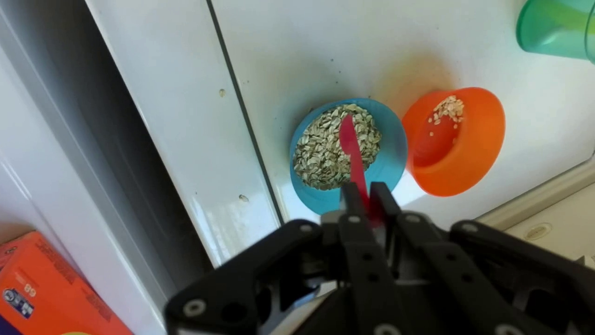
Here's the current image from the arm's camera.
Input: Estimate depth: the blue bowl at (389, 140).
Output: 34.4 cm
Input: how far apart the orange bowl at (476, 144) and the blue bowl at (389, 140)
Output: 12.2 cm
Input: Is the spot at (226, 153) in front of the orange bowl at (476, 144), as seen from the camera?
Output: yep
Input: how far the oat flakes at (321, 155) from the spot at (476, 92)
Output: 16.9 cm
Input: Depth order question: does the spot at (476, 92) come after the spot at (140, 70) going away from the camera?
Output: yep
Input: Depth of the oat flakes at (321, 155) from the viewer?
Output: 33.9 cm
Input: Give me the range from the camera to the spot at (331, 30).
Output: 31.4 cm
Input: For this image, determine the depth of the spot at (295, 125).
Output: 33.7 cm
